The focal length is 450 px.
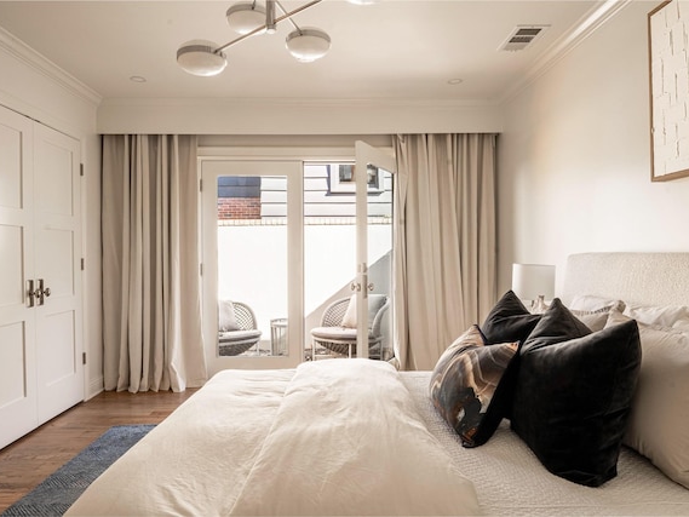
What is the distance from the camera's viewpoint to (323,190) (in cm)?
536

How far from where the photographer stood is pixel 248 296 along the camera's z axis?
4229mm

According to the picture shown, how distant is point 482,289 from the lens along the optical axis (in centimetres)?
407

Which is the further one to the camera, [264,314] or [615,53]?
[264,314]

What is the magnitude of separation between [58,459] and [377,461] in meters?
2.42

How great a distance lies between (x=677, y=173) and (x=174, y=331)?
12.1ft

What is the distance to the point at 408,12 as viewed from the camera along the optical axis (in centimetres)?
255

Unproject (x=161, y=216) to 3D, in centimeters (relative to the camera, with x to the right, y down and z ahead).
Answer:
(-161, -37, 402)

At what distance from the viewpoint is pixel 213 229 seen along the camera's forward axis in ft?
13.7

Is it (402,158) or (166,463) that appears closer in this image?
(166,463)

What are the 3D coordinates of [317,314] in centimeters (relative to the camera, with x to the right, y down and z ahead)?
(-33, 70, 572)

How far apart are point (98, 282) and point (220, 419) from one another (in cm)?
306

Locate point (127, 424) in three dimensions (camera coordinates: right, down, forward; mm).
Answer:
(-1513, 1159, 3199)

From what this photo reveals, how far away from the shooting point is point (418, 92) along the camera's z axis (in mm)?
3800

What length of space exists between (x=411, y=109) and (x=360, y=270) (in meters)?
1.53

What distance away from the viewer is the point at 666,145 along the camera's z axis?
6.51ft

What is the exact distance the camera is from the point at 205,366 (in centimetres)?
413

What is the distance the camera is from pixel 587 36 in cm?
268

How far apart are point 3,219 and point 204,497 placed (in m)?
2.61

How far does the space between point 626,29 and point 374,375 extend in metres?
2.16

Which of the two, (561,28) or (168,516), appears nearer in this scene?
(168,516)

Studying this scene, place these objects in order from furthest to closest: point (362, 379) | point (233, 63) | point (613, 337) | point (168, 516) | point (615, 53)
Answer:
point (233, 63) > point (615, 53) > point (362, 379) > point (613, 337) > point (168, 516)

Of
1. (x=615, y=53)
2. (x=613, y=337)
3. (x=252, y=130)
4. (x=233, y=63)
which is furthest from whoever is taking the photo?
(x=252, y=130)
